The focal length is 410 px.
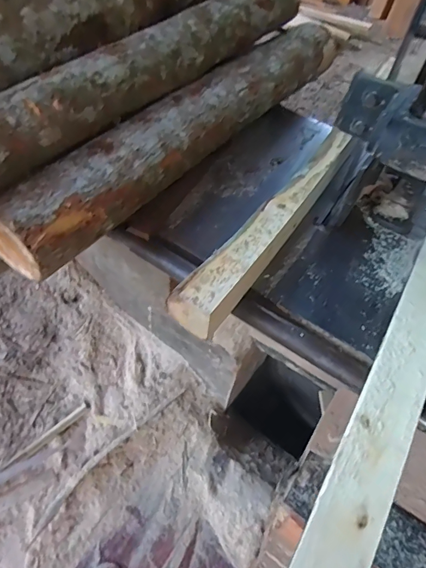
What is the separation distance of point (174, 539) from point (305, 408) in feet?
2.357

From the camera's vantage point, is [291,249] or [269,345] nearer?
[291,249]

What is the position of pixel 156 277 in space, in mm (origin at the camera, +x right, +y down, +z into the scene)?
(-161, -19, 1160)

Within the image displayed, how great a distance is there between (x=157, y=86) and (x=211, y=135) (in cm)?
16.1

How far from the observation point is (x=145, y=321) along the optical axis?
4.538 ft

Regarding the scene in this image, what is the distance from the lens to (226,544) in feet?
4.153

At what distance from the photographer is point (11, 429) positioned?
4.227ft

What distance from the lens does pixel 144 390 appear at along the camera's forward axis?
1.384 metres

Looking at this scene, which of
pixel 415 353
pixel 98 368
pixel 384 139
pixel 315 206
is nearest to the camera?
pixel 384 139

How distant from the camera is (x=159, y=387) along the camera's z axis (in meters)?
1.392

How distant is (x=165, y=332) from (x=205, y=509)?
553 millimetres

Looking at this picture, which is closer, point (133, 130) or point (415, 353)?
point (415, 353)

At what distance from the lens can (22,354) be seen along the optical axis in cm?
134.7

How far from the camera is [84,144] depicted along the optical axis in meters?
0.823

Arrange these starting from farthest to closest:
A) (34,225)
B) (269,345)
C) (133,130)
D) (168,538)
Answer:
(168,538) > (269,345) > (133,130) > (34,225)

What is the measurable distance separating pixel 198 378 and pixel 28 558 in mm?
677

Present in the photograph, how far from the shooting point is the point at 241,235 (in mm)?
800

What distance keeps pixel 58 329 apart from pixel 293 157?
0.930m

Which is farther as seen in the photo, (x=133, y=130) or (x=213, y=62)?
(x=213, y=62)

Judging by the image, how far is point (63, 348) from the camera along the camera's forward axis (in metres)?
1.371

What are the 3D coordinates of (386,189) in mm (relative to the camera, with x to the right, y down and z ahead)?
(418, -228, 966)

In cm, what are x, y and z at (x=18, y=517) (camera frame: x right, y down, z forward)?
(-55.1, 65.8, 120.6)

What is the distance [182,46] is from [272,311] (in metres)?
0.617
